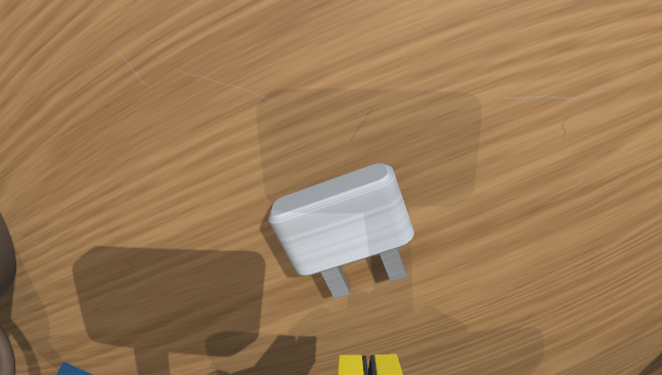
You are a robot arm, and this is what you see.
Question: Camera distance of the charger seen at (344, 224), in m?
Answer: About 0.127 metres

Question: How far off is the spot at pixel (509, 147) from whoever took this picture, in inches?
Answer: About 5.2 inches

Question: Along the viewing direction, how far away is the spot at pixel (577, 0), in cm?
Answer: About 10.8 centimetres

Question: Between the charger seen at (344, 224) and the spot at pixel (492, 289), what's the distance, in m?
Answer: About 0.080 metres

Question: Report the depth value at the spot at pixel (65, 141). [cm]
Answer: About 12.9 centimetres

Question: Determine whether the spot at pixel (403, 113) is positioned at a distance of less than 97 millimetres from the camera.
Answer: No

